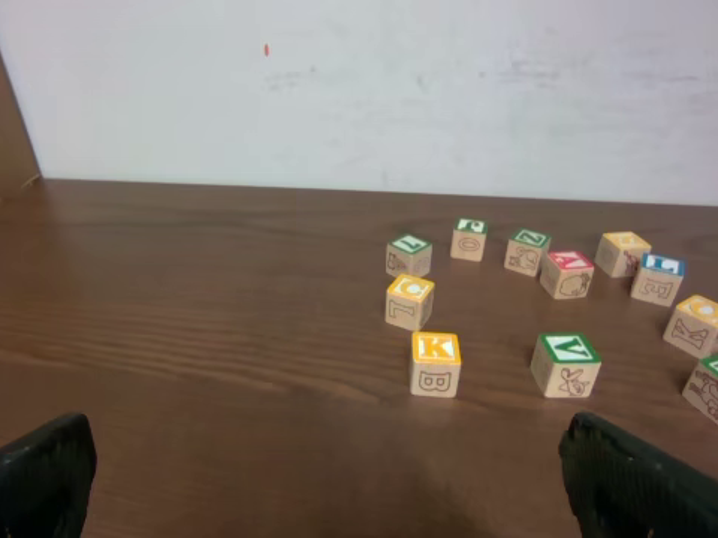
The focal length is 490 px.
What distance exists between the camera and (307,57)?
0.554 meters

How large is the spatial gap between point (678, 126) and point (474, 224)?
0.277 meters

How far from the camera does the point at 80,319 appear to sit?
0.391 m

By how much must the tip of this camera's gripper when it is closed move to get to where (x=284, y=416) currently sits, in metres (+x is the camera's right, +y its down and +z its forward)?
(-0.040, 0.061, 0.214)

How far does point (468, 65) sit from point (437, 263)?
235 mm

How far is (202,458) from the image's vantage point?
10.99 inches

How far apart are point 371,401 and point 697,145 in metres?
0.494

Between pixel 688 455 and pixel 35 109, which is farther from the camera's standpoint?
pixel 35 109

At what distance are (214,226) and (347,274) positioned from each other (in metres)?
0.181

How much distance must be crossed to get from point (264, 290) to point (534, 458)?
0.824ft

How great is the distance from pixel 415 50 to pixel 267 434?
43.7 centimetres

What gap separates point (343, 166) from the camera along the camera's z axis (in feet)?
2.024

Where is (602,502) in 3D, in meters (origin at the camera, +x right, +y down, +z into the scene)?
(0.042, 0.040, 0.086)

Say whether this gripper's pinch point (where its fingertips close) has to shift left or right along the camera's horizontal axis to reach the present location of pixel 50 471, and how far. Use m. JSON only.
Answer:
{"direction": "left", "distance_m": 0.045}

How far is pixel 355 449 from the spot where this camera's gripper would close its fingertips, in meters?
0.208

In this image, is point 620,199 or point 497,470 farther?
point 620,199

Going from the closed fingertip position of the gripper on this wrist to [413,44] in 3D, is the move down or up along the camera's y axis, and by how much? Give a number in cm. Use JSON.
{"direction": "up", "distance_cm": 28.1}

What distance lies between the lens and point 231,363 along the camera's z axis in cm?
34.8

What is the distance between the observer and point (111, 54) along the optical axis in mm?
572

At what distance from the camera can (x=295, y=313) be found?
0.404 metres

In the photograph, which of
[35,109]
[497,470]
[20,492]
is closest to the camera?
[20,492]

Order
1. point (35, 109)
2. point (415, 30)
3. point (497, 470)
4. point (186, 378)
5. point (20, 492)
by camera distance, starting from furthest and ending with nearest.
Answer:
1. point (35, 109)
2. point (415, 30)
3. point (186, 378)
4. point (497, 470)
5. point (20, 492)

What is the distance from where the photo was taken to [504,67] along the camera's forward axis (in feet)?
1.774

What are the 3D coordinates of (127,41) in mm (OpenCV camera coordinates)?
(-279, -275, 563)

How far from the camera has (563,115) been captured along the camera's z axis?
0.561 metres

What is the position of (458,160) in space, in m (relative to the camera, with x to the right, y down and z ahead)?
(0.119, -0.131, 0.599)

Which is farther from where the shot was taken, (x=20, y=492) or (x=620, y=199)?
(x=620, y=199)
